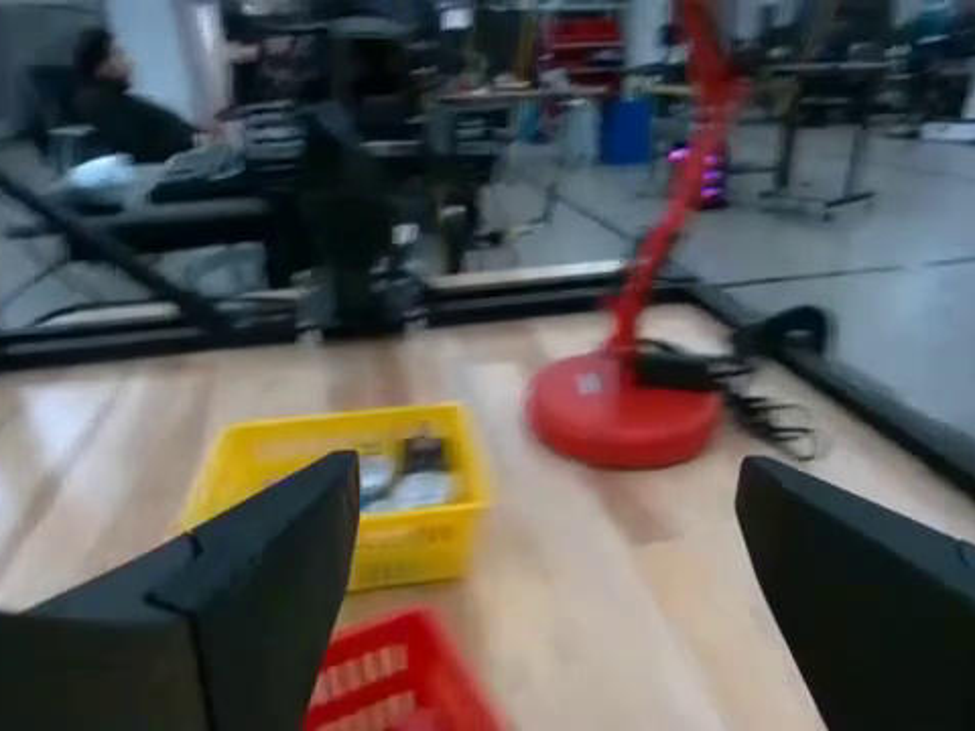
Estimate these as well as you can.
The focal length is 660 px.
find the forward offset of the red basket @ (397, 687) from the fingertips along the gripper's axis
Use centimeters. ~11.3 centimeters
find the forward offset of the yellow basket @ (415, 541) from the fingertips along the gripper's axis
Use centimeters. ~19.6 centimeters
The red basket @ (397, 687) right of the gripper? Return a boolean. false
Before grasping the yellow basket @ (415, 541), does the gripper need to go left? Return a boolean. true
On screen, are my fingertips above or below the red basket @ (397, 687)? above
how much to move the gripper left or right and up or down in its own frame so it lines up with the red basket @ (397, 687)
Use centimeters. left: 4.9 centimeters, down: 16.3 centimeters
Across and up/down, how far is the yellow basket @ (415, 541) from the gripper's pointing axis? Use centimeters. left: 4.9 centimeters, down: 15.0 centimeters
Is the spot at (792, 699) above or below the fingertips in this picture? below
